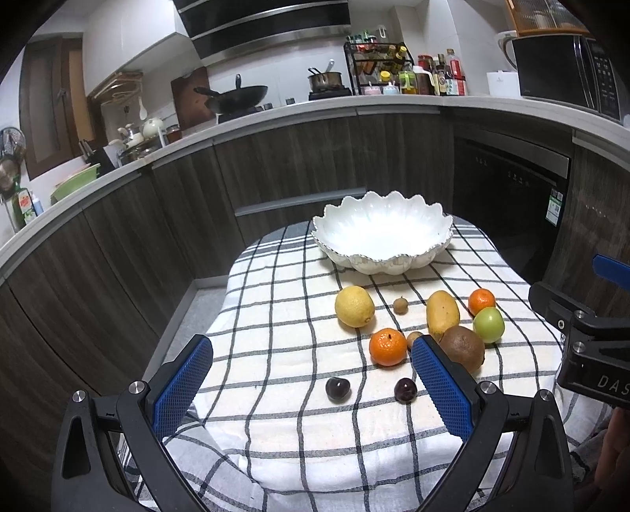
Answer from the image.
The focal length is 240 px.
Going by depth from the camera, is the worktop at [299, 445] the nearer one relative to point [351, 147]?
yes
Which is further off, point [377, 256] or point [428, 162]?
point [428, 162]
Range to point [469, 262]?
40 cm
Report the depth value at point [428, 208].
49 cm
